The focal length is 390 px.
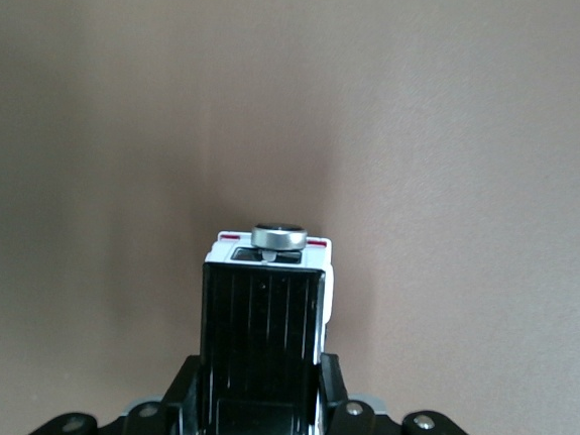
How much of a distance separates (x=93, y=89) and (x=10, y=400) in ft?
0.541

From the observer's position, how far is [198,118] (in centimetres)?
17.6

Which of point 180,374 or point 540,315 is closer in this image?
point 180,374

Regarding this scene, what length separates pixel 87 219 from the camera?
7.27 inches

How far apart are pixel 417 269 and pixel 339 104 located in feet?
0.266

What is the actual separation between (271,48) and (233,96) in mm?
26

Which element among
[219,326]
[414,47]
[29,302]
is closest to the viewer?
[219,326]

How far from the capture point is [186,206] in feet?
0.591

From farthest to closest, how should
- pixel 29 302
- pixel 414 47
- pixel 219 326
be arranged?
1. pixel 29 302
2. pixel 414 47
3. pixel 219 326

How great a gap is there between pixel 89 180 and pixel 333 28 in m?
0.130

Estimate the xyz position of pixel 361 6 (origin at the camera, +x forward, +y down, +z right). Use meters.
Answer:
(0.166, -0.089, 0.030)

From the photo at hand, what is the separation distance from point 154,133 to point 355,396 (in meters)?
0.152

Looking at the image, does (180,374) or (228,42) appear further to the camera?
(228,42)

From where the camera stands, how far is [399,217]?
0.174 meters

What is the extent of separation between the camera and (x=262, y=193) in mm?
177

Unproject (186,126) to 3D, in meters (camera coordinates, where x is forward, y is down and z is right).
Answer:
(0.176, -0.041, -0.047)

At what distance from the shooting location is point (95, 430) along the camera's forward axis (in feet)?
0.352

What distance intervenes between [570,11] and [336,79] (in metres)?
0.096

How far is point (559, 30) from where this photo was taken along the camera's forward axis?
161 mm

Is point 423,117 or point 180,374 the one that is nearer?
point 180,374

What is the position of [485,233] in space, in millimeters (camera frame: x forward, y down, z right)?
(172, 7, 86)

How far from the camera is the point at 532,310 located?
0.174 m

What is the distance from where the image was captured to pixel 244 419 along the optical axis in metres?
0.133
